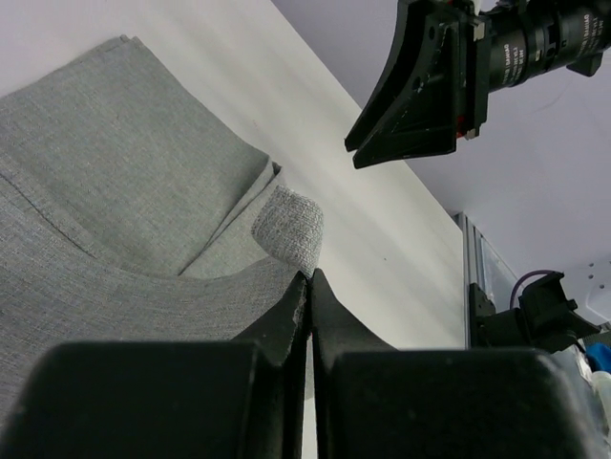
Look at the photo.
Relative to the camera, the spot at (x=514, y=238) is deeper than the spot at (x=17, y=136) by 58.2cm.
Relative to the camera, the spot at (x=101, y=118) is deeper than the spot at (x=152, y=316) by 4.5cm.
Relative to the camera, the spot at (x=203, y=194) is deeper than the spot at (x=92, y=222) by 7.7cm.
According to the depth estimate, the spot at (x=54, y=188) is 23.5cm from the camera.
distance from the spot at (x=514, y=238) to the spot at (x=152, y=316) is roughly 79.6cm
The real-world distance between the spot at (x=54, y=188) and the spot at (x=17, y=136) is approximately 4.0cm.
